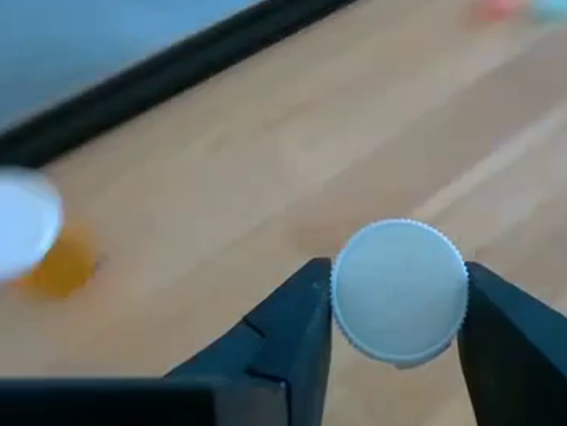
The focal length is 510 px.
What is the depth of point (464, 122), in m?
0.352
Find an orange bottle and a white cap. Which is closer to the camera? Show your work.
Orange bottle: pixel (0, 230), depth ≈ 21.6 cm
White cap: pixel (395, 292), depth ≈ 9.9 cm
Comparison: 9.9 < 21.6
Closer: white cap
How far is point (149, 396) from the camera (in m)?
0.035
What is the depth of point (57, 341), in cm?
25.6
